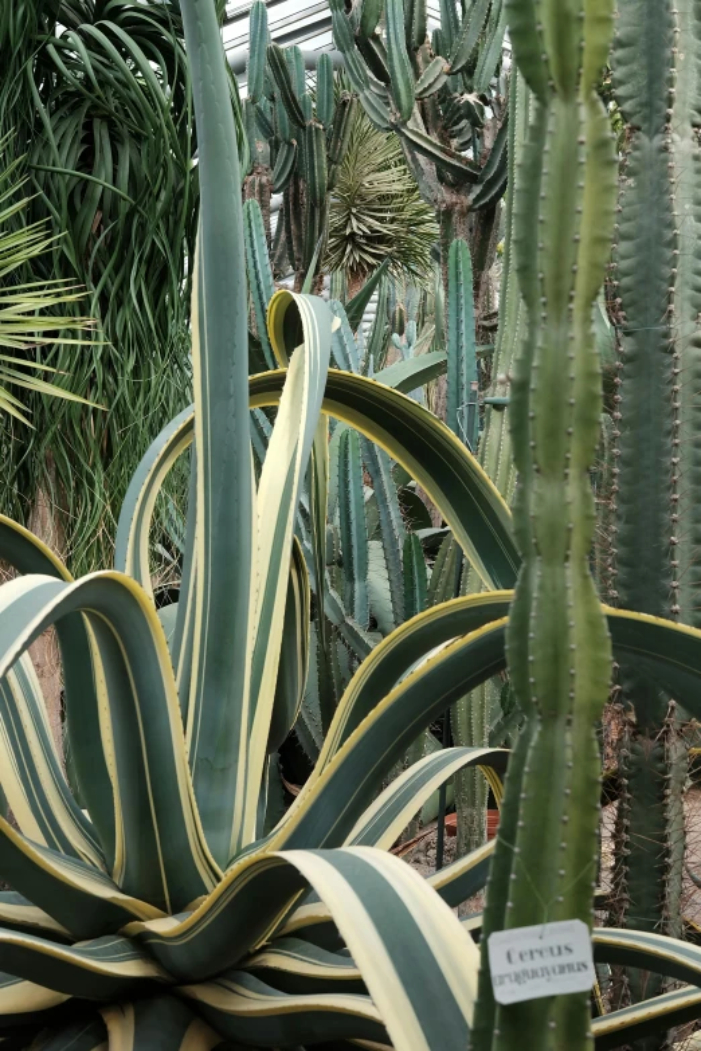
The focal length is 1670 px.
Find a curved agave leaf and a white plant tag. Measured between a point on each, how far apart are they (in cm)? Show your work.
Curved agave leaf: pixel (372, 420), depth ≈ 216.5 cm
White plant tag: pixel (540, 961), depth ≈ 136.8 cm
Difference across the image ≈ 50.8 cm
Depth difference = 216.5 - 136.8 = 79.7 cm
Straight-line distance = √(difference across the image² + depth difference²) = √(50.8² + 79.7²) = 94.5 cm
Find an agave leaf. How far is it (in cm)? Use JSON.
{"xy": [416, 793], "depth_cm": 190.0}
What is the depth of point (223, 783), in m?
1.910
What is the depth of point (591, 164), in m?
1.447
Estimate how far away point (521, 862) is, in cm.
139.4
